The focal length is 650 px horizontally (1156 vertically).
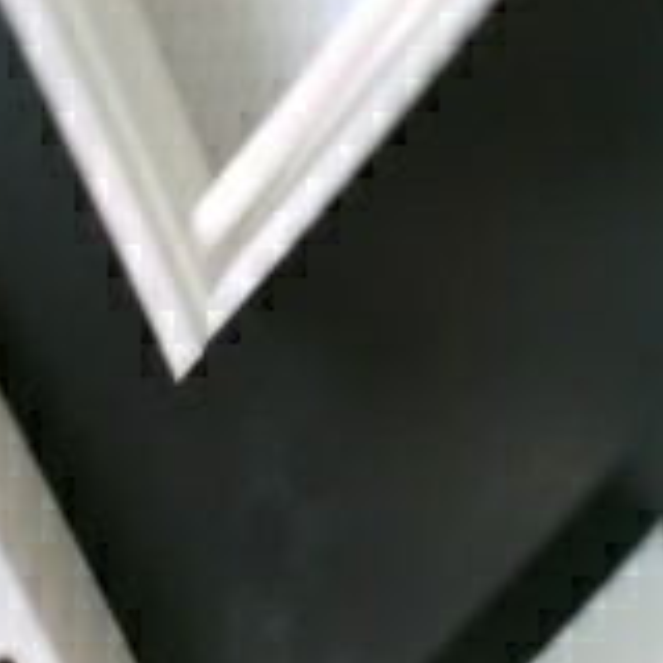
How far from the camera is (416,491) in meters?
0.202

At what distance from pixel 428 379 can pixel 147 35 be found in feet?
0.317

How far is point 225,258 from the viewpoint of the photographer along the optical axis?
13.7 cm

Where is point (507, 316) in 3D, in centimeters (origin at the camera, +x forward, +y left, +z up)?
(19.6, -5.2, 0.2)

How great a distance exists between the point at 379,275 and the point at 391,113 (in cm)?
6.4

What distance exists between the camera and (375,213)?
0.189 metres

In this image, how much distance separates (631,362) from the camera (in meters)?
0.200

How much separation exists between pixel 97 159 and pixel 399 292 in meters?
0.095

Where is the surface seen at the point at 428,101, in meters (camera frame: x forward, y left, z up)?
(0.185, -0.027, 0.036)

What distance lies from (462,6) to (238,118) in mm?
74

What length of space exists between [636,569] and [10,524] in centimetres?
18.4

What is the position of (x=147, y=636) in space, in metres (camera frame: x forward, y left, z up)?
(0.205, 0.059, -0.054)

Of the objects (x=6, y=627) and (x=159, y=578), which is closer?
(x=6, y=627)

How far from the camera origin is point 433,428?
0.200 metres

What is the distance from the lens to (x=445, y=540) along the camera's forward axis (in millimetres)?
206

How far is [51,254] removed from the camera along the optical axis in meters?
0.186

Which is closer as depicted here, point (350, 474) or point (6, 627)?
point (6, 627)

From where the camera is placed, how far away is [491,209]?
0.191m

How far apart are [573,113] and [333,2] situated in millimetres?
70

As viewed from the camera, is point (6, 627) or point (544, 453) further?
point (544, 453)

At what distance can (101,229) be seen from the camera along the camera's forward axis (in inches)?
7.29
